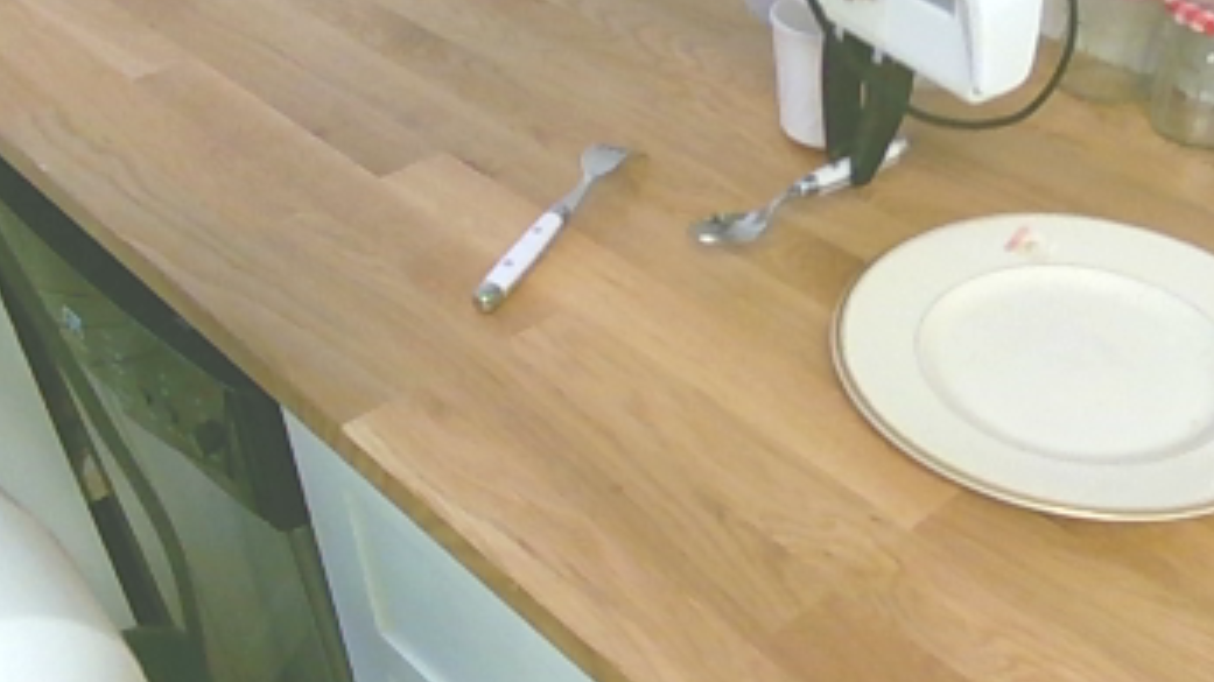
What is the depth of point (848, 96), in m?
0.790
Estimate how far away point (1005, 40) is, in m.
0.683
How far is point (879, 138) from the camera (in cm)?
79.3
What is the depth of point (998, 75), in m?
0.692
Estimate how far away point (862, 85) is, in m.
0.773
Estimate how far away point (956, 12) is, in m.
0.685
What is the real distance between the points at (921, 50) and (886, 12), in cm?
3.0
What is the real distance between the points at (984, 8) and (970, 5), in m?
0.007
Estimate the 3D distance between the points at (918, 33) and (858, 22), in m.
0.046
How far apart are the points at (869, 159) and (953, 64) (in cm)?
11.2
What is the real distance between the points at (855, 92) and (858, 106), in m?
0.014
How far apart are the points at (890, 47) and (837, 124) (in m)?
0.079
